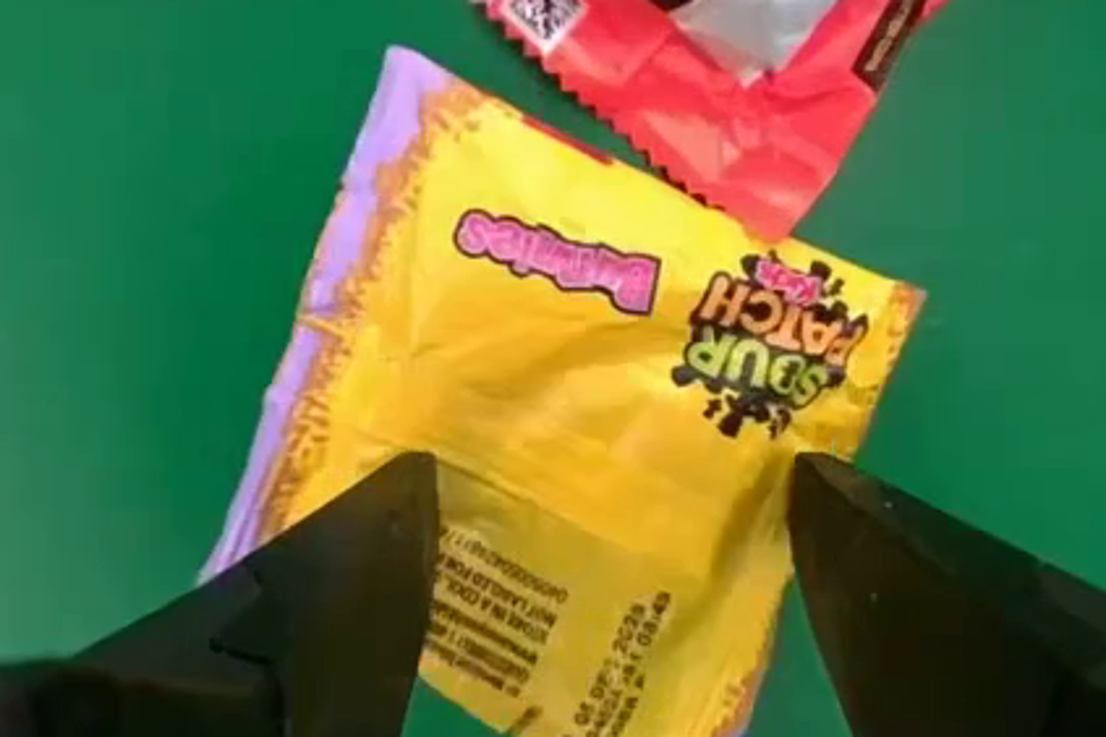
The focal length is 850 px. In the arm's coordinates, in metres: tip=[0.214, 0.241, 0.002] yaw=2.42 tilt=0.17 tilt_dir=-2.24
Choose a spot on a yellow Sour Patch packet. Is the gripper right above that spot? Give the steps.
Yellow Sour Patch packet: at (558, 335)
Going straight down, the gripper lands at: (623, 492)
Error right in the picture ≈ -0.009 m
Error up in the picture ≈ 0.020 m
Picture right, in the arm's axes = (cos(yaw), sin(yaw)) = (cos(2.42), sin(2.42)) = (-0.751, 0.661)
Picture up, in the arm's axes = (-sin(yaw), cos(yaw)) = (-0.661, -0.751)
Move = error right × picture right + error up × picture up = -0.009 × (-0.751, 0.661) + 0.020 × (-0.661, -0.751) = (-0.006, -0.021) m
Target = tip + move = (0.214, 0.241) + (-0.006, -0.021) = (0.208, 0.220) m
Distance to move = √((-0.006)² + (-0.021)²) = 0.022 m
Lined up (within 0.02 m)? 0.022 ≥ 0.02, so no
